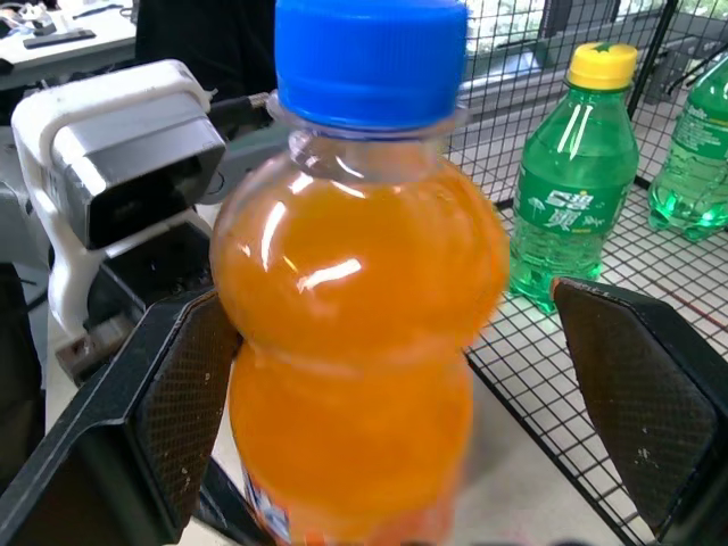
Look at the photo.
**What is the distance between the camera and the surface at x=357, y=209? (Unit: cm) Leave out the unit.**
7.2

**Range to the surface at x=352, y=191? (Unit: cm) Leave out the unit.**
7.2

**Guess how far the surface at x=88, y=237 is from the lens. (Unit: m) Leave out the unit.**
0.127

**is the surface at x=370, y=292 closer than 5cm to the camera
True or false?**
false

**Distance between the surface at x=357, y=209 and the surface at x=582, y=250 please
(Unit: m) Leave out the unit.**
0.240

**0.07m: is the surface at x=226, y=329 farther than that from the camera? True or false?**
true

